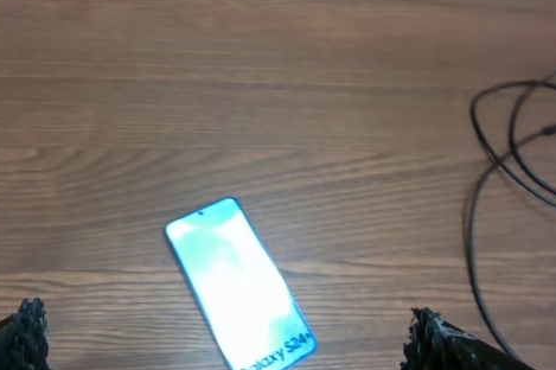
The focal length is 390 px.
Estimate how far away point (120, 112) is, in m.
0.404
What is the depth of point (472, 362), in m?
0.072
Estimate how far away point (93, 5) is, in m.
0.461
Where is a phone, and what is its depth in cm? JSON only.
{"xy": [256, 320], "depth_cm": 32.6}
